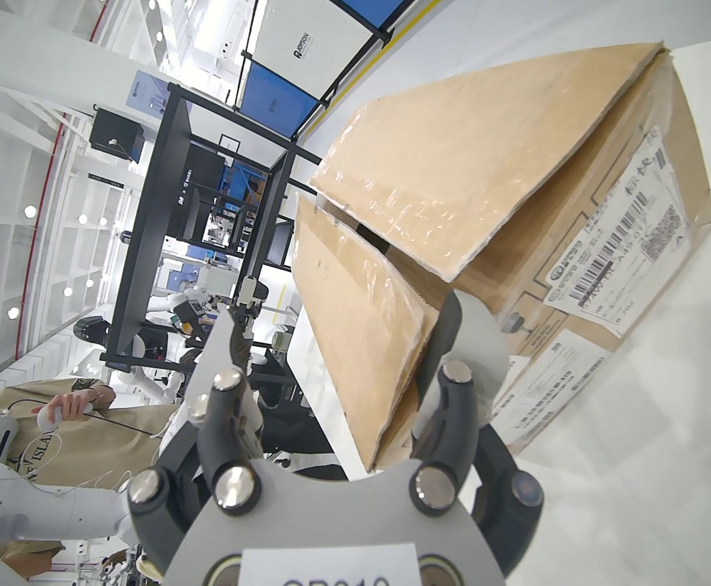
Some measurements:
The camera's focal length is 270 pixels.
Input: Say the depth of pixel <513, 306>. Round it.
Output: The depth is 12 centimetres.
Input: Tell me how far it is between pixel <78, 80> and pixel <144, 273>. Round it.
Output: Around 297 centimetres, point to point.
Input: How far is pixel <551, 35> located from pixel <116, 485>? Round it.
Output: Around 214 centimetres, point to point.
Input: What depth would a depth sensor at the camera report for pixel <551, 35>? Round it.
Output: 96 centimetres from the camera.
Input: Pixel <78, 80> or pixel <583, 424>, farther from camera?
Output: Pixel <78, 80> sits farther back.
